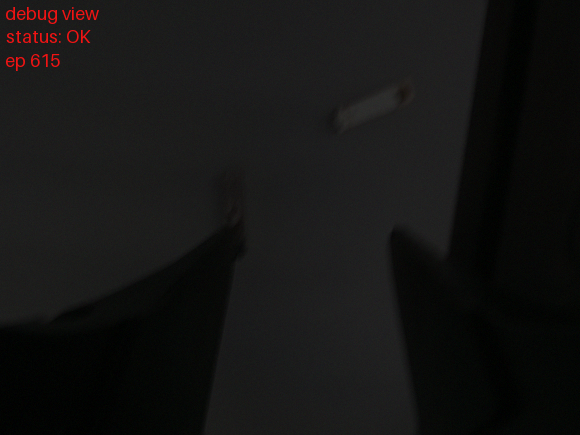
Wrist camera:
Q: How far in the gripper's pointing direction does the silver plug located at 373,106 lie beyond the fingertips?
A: ~14.3 cm
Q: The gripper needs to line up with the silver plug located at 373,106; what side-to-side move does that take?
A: 4.2 cm right
